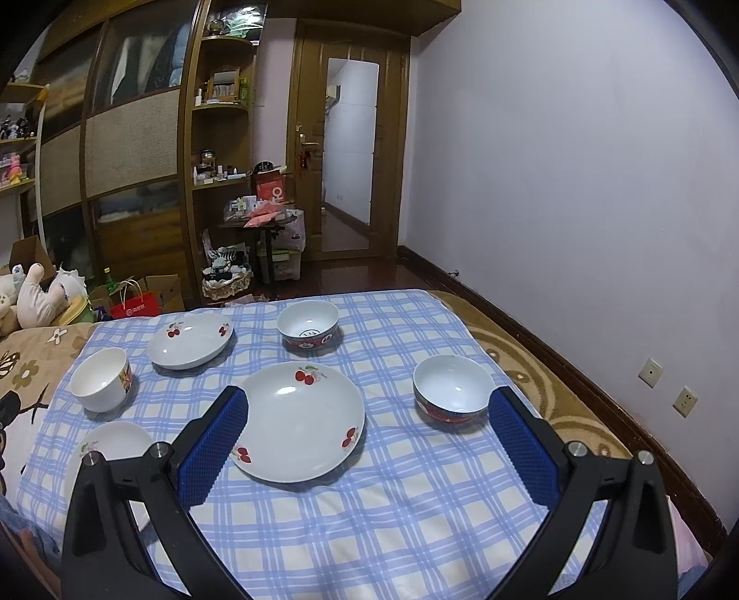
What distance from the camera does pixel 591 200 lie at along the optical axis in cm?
81.0

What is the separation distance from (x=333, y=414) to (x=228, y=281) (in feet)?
4.00

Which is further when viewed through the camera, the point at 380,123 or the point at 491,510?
the point at 380,123

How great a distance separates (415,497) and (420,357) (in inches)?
9.93

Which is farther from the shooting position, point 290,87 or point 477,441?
point 290,87

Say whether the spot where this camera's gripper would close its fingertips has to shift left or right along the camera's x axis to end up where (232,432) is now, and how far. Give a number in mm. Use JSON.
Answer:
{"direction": "left", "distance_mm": 49}

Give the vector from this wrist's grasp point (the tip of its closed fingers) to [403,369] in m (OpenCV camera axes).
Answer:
(0.054, 0.064, 0.318)

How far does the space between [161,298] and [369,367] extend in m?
1.17

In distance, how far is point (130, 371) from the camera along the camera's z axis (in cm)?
34.4

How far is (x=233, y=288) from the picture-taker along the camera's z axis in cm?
137.5

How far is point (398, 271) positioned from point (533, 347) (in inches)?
48.82

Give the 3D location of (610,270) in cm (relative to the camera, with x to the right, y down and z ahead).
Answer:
(92.0, -13.6, 78.9)

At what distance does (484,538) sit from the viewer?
0.20 metres

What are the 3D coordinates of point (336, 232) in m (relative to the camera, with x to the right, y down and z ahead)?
(-0.267, -0.599, 2.260)

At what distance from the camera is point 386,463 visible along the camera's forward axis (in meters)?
0.29

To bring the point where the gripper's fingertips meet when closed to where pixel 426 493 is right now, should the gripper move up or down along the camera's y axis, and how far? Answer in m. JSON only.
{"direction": "down", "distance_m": 0.163}

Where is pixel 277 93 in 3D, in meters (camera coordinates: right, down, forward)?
(-0.648, -1.513, 1.525)

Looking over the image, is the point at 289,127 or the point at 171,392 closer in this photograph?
the point at 171,392

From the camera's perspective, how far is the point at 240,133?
4.342 feet

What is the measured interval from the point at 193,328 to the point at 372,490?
1.587ft

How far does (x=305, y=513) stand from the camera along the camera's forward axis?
9.22 inches

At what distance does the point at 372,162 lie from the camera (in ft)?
6.74

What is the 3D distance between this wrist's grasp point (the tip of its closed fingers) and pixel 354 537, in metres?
0.21

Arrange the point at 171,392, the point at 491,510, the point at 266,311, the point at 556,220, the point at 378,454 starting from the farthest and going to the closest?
the point at 556,220
the point at 266,311
the point at 171,392
the point at 378,454
the point at 491,510

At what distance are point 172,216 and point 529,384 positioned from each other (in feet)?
5.54

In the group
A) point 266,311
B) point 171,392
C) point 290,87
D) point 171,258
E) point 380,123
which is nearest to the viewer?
point 171,392

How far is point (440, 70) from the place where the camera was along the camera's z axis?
4.758 feet
